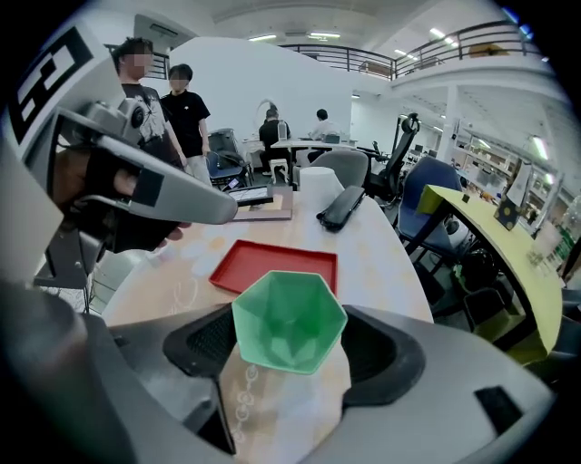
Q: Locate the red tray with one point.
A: (272, 266)
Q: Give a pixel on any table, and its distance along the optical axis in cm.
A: (381, 265), 22 cm
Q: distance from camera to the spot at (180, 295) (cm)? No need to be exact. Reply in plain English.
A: The spot at (180, 295) sits about 19 cm away.
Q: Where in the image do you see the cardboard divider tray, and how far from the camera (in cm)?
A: No cardboard divider tray in view, so I can't say.
